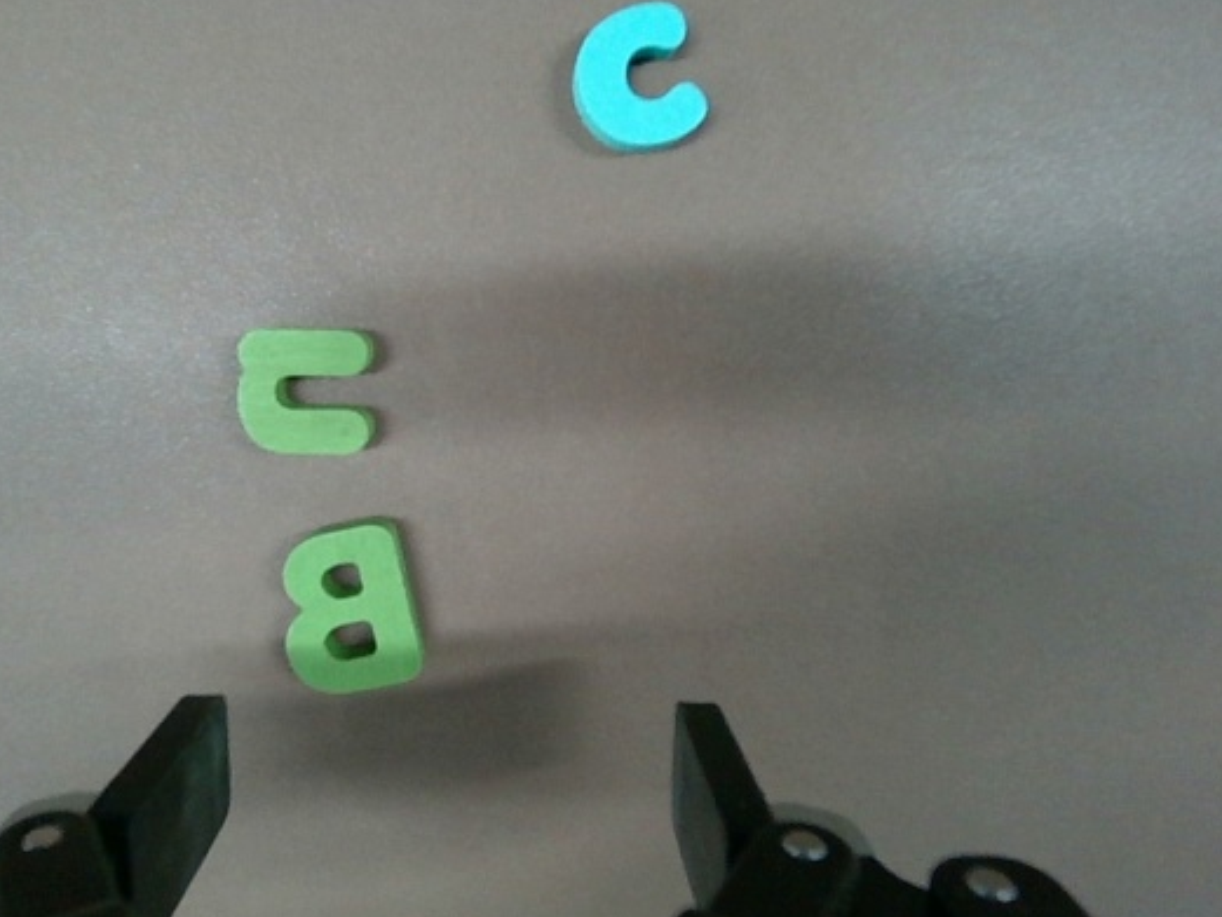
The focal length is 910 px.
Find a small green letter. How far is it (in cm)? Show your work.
Location: (355, 636)
Opposite edges: (329, 528), (364, 691)
Span in pixels = sqrt((364 - 329)^2 + (691 - 528)^2) = 167 px
Real span: about 3.2 cm
Distance = focal length * real span / span in pixels = 910 * 3.2 / 167 = 17.4 cm
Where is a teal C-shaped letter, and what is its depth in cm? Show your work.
Location: (632, 123)
Opposite edges: (618, 12), (653, 148)
Span in pixels = sqrt((653 - 618)^2 + (148 - 12)^2) = 140 px
Real span: about 2.5 cm
Distance = focal length * real span / span in pixels = 910 * 2.5 / 140 = 16.2 cm
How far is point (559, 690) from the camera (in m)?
0.181
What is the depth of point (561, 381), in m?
0.175
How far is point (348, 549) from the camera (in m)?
0.171
